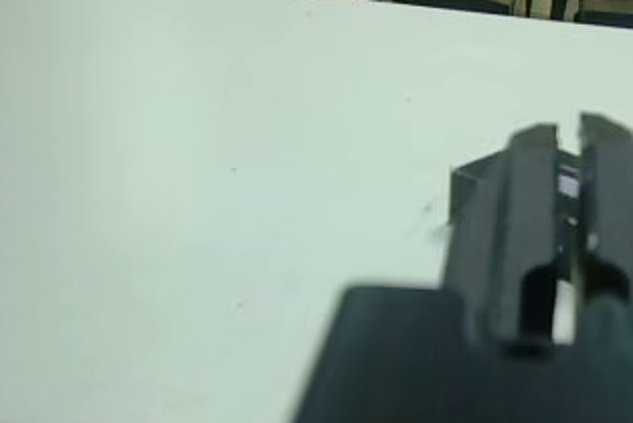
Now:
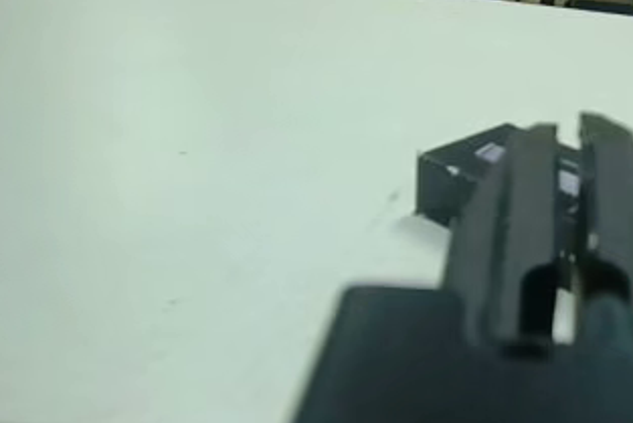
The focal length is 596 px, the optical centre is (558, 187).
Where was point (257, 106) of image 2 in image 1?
[295, 124]
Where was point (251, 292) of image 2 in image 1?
[306, 296]
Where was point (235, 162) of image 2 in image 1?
[280, 178]
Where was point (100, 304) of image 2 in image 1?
[173, 308]
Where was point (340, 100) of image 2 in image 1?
[370, 117]
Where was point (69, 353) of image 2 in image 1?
[151, 351]
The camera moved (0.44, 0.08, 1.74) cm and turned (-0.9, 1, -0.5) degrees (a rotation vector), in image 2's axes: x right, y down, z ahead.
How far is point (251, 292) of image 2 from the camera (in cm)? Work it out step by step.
Match in image 1: (306, 296)
Lens distortion: small
Corrected for the turn = (306, 296) rotated by (0.9, -1, 0.5) degrees = (293, 285)
Shift in x = 293 − 251 = 42 px
Pixels from centre = 293 − 558 = -265 px
Depth = (focal length × move right − pixels from centre × move ahead) / shift = (596 × 0.44 − (-265) × 1.74) / 42 = (262.24 − (-461.1)) / 42 = 723.34 / 42 = 17.2 cm
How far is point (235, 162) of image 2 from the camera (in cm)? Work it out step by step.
Match in image 1: (280, 178)
Lens distortion: small
Corrected for the turn = (280, 178) rotated by (0.9, -1, 0.5) degrees = (267, 166)
Shift in x = 267 − 235 = 32 px
Pixels from centre = 267 − 558 = -291 px
Depth = (focal length × move right − pixels from centre × move ahead) / shift = (596 × 0.44 − (-291) × 1.74) / 32 = (262.24 − (-506.34)) / 32 = 768.58 / 32 = 24.0 cm
